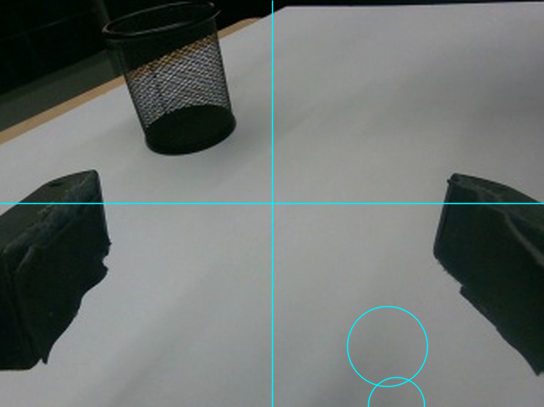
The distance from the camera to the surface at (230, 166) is 28 centimetres.
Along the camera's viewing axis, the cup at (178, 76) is 27 centimetres out.
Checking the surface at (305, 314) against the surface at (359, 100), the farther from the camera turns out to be the surface at (359, 100).
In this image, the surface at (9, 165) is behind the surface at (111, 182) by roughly 4 centimetres.
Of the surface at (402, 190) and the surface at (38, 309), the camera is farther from the surface at (402, 190).
